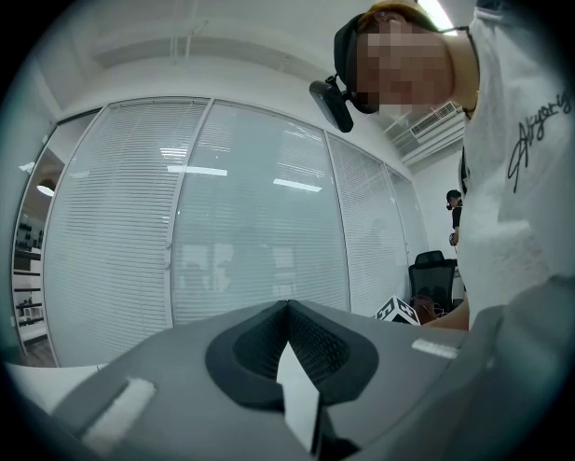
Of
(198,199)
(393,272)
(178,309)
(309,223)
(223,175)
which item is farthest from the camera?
(393,272)

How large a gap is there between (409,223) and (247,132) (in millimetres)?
2220

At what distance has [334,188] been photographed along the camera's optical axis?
1.08m

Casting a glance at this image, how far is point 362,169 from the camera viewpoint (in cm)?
135.8

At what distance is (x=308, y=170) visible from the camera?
1019mm

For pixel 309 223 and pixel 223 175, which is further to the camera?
pixel 309 223

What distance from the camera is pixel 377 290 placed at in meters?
1.03

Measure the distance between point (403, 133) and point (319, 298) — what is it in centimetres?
327.1

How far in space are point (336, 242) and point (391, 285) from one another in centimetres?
83.3

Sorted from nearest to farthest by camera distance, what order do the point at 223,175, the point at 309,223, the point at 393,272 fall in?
the point at 223,175
the point at 309,223
the point at 393,272

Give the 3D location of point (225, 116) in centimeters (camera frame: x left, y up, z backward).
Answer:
(48.0, 87.1, -85.1)

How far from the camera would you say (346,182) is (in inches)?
45.90

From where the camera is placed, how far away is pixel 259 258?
73.9cm

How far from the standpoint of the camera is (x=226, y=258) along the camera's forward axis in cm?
67.6

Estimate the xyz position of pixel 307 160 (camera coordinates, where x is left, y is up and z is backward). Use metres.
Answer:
(-0.153, 0.561, -1.044)

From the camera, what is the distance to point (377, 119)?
6.383 ft

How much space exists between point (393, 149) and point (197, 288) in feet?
11.17

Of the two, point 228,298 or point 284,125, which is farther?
point 284,125

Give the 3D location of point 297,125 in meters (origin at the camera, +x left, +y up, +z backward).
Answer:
(-0.089, 0.967, -1.118)

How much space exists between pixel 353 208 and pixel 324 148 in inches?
24.17

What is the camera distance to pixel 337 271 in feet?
2.99

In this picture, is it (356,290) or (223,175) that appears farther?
(356,290)

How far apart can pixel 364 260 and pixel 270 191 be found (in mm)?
896
